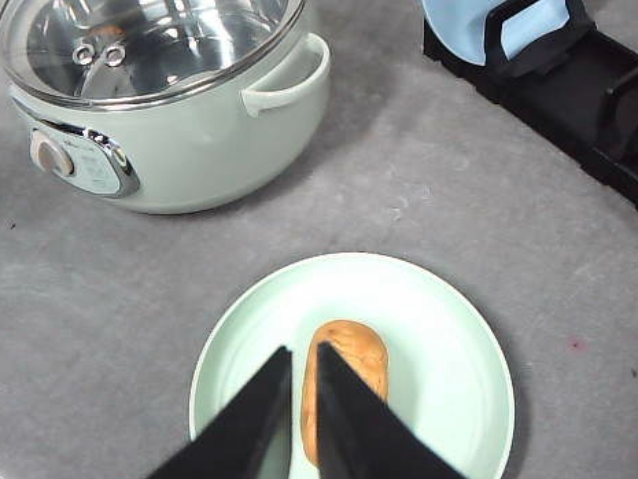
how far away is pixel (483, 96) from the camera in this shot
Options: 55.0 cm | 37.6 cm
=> 55.0 cm
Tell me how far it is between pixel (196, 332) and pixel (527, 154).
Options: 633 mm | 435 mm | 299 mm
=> 299 mm
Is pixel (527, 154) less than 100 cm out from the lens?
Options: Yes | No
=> Yes
